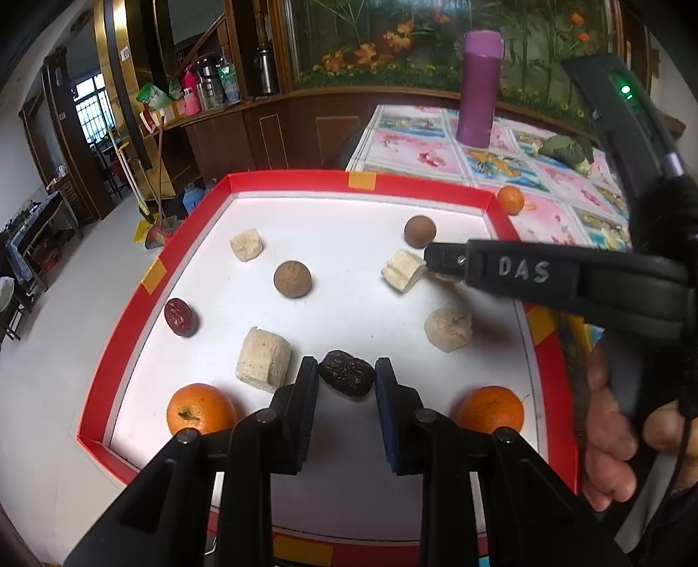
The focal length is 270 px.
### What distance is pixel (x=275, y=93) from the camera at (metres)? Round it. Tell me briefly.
1.10 metres or so.

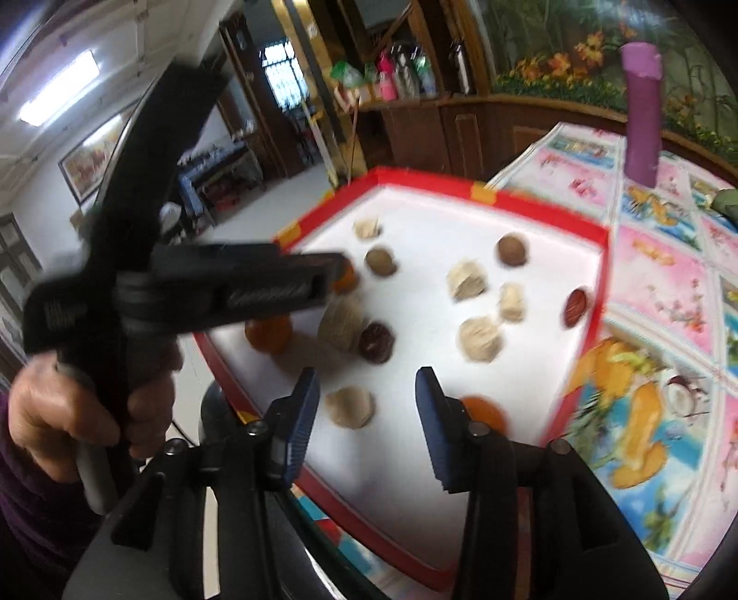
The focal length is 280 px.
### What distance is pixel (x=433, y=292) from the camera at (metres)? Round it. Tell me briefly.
0.19 metres or so.

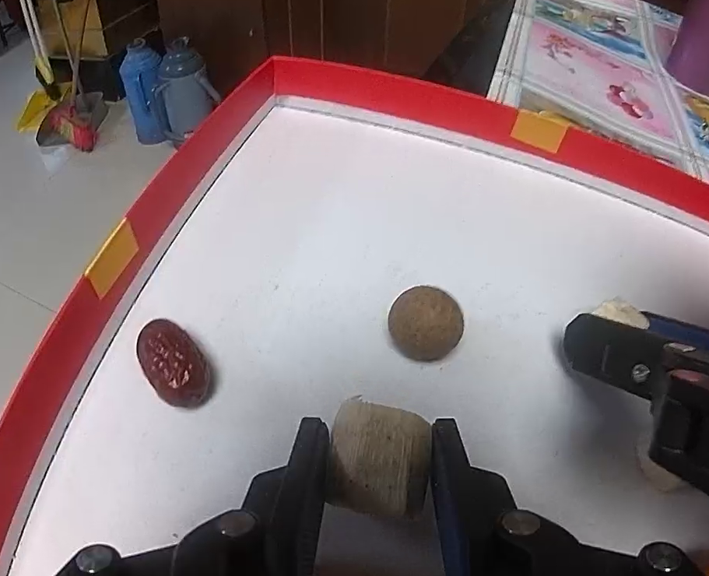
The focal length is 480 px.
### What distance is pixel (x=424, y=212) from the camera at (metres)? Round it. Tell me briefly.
0.19 metres or so.

